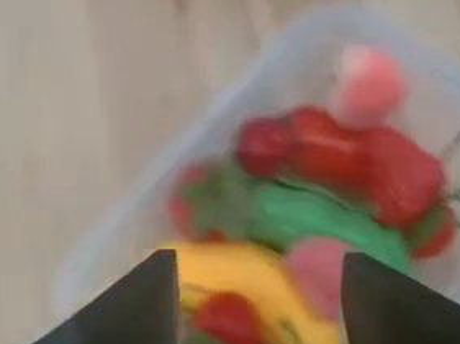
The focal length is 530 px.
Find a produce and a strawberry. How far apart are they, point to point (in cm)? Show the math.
Produce: at (369, 95), depth: about 20.4 cm
Strawberry: at (264, 136), depth: about 21.4 cm
Offset in the image plane: about 4.2 cm
Depth offset = 21.4 - 20.4 = 1.0 cm
Straight-line distance = sqrt(offset in the image plane^2 + depth offset^2) = sqrt(4.2^2 + 1.0^2) = 4.3 cm
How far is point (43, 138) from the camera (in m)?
0.261
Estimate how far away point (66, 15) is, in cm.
28.0
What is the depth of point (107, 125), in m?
0.262
